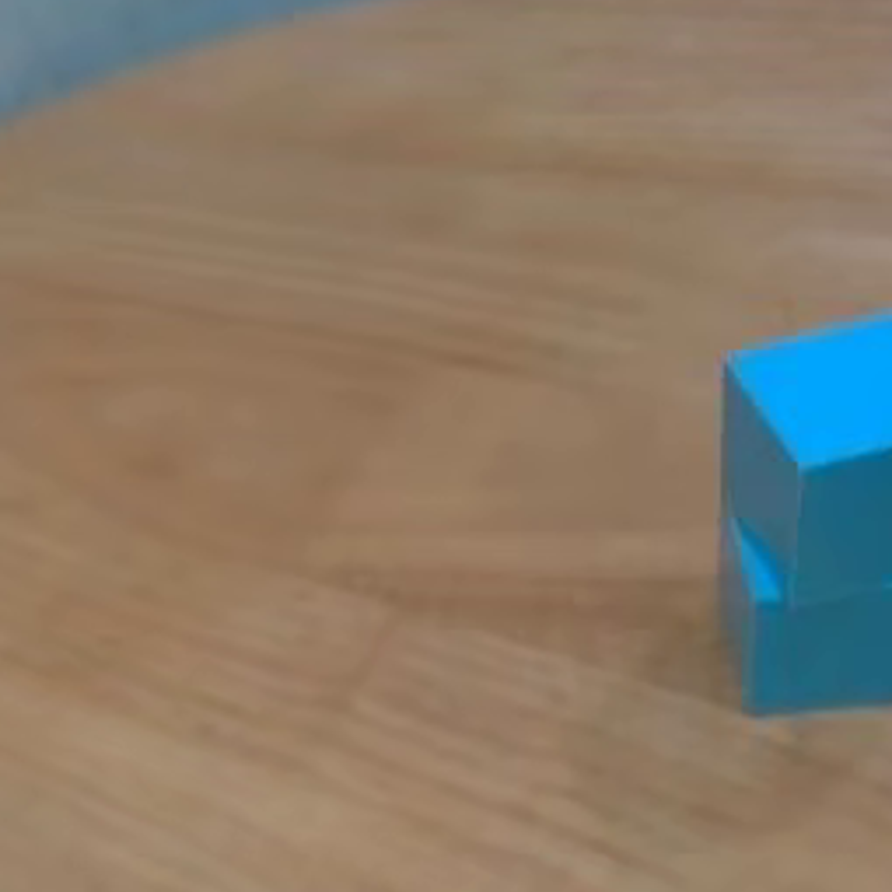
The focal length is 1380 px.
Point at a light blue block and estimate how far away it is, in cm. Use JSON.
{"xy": [858, 435], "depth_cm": 20.2}
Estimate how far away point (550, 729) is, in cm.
25.1
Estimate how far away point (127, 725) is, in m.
0.273
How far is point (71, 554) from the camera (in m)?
0.312
